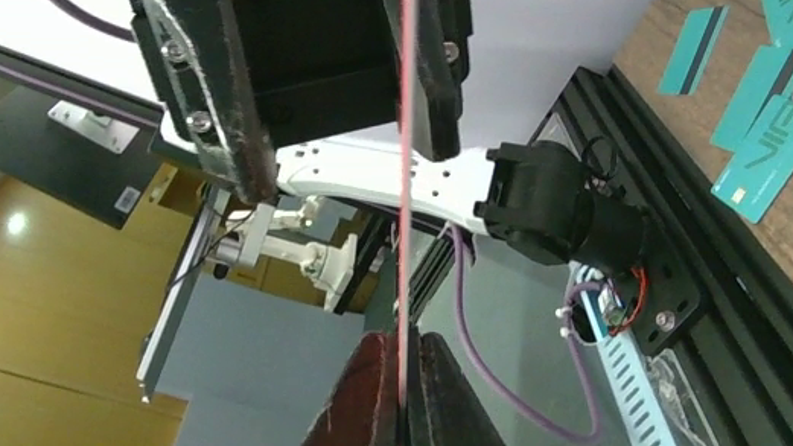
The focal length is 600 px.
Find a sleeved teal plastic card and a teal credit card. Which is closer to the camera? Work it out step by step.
Sleeved teal plastic card: pixel (702, 28), depth: about 54.7 cm
Teal credit card: pixel (789, 127), depth: about 41.2 cm
Comparison: 41.2 < 54.7
Closer to the camera: teal credit card
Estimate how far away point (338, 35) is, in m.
0.185
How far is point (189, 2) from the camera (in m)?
0.137
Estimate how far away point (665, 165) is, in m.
0.529
